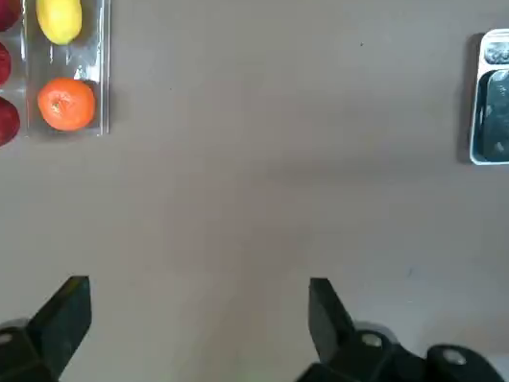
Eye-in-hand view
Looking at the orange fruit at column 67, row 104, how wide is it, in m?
around 0.072 metres
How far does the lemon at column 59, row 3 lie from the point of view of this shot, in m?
around 0.472 metres
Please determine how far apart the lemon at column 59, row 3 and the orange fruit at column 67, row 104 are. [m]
around 0.128 metres
